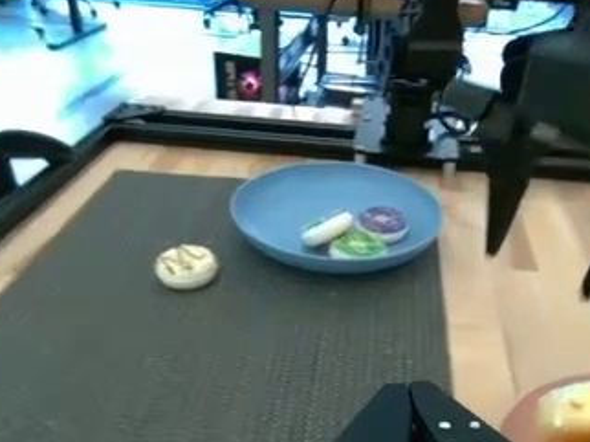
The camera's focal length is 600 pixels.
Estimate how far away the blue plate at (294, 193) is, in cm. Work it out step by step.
Real span: about 19.8 cm
Edges: (233, 219), (440, 219)
Apparent span = 440 - 233 = 207 px
Depth = focal length * real span / apparent span = 600 * 19.8 / 207 = 57.4 cm
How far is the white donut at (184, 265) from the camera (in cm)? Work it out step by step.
Real span: about 5.1 cm
Edges: (154, 266), (217, 266)
Apparent span = 217 - 154 = 63 px
Depth = focal length * real span / apparent span = 600 * 5.1 / 63 = 48.6 cm
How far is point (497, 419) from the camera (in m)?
0.395
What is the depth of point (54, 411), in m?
0.374
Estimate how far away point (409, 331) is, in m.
0.467
